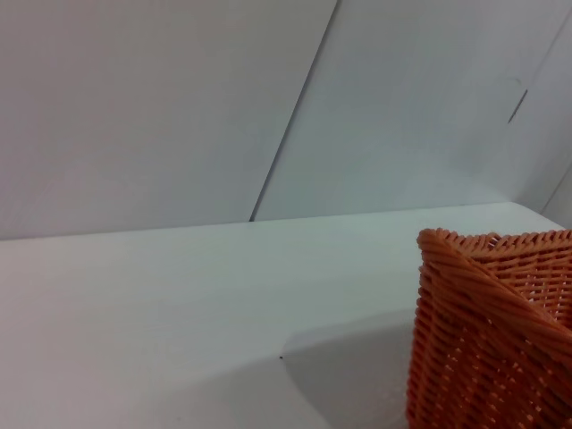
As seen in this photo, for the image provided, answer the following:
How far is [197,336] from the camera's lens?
27.3 cm

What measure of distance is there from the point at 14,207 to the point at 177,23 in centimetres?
12.6

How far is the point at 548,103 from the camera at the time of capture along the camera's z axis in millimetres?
706

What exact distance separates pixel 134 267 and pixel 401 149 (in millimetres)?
303

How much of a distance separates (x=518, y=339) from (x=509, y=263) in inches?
4.28

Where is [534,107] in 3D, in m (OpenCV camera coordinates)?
(0.315, -0.136, 0.682)

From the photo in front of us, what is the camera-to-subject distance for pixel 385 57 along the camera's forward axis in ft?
1.373

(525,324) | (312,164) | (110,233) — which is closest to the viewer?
(525,324)

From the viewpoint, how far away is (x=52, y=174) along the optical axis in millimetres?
285

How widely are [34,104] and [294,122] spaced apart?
0.601ft

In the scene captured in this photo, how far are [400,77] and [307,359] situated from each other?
26.0cm

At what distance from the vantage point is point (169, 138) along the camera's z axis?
1.057 ft

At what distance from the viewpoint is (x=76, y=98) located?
0.271m

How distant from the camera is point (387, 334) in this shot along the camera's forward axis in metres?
0.345

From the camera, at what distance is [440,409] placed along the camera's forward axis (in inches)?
9.43

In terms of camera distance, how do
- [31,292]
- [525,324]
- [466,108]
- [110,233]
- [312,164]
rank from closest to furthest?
[525,324], [31,292], [110,233], [312,164], [466,108]

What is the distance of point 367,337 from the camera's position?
0.334 metres

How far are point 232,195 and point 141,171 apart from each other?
8.3cm

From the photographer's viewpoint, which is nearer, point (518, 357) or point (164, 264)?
point (518, 357)

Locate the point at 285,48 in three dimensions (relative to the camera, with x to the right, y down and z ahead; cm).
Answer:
(0.3, -10.6, 34.4)

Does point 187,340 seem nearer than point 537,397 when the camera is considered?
No

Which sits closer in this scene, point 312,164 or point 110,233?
point 110,233

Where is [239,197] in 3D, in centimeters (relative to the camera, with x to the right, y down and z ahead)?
(-2.9, -1.4, 39.6)
